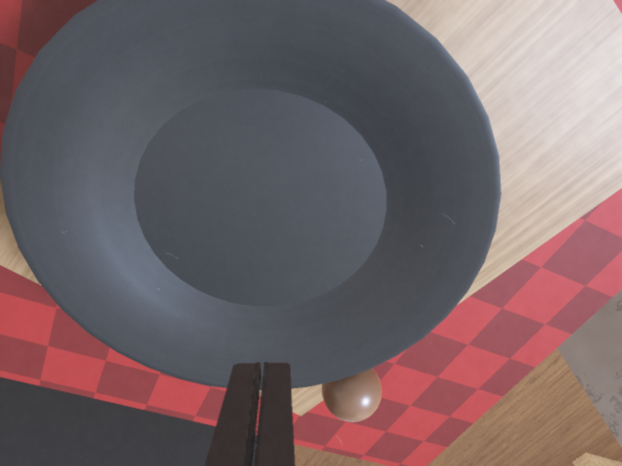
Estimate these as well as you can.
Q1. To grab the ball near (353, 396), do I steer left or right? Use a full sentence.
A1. Compared with the jaws, the ball near (353, 396) is off to the right.

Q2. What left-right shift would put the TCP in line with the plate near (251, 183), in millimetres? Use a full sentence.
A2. The left/right gap between the gripper fingers and the plate near (251, 183) measures 13 millimetres left.

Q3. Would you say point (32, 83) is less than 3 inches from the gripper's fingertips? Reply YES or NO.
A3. NO

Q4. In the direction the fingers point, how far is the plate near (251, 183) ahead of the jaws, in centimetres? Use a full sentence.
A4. Only counting the approach direction, the plate near (251, 183) is forward of the fingertip plane by 10.2 centimetres.

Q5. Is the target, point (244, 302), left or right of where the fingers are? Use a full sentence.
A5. The side of the gripper that point (244, 302) is on is the left.

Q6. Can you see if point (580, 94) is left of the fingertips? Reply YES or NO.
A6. NO

